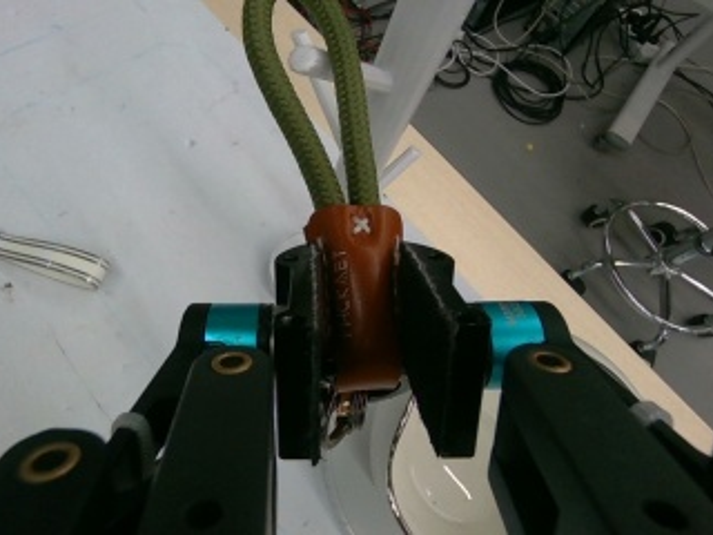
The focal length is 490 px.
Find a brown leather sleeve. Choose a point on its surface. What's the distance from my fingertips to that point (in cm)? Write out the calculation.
Where the fingertips would meet: pixel (347, 295), depth: about 11.2 cm
Brown leather sleeve: pixel (353, 230), depth: about 9.0 cm
Ahead = object depth - fingertip depth = 9.0 - 11.2 = -2.2 cm
Right of the fingertips: about -0.1 cm
Down from the fingertips: about -1.3 cm
Distance = sqrt(ahead^2 + right^2 + down^2) = sqrt((-2.2)^2 + (-0.1)^2 + (-1.3)^2) = 2.6 cm
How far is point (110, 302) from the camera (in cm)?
30.0
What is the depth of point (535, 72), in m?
1.38
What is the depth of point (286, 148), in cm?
36.9
